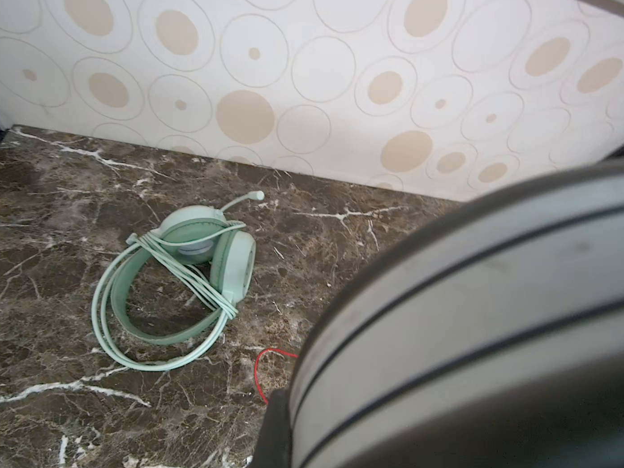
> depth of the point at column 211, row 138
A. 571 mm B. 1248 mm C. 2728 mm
A.
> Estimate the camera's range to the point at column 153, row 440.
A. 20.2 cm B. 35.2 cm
B.
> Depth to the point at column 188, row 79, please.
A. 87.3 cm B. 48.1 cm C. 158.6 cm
B.
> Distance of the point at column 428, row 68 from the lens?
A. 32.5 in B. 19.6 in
B.
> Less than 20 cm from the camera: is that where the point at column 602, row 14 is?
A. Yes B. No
B.
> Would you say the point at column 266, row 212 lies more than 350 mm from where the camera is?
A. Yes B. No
A.
